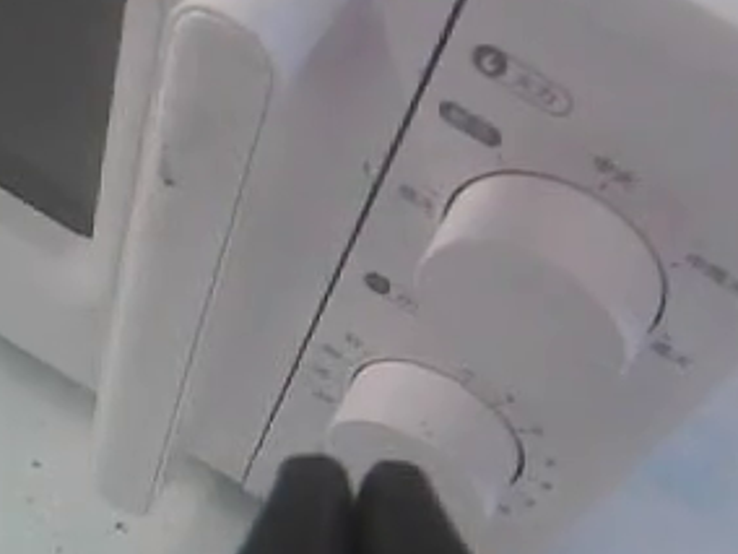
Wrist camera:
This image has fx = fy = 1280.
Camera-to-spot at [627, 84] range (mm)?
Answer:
208
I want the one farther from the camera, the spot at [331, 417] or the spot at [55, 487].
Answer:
spot at [55, 487]
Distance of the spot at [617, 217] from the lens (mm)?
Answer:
229
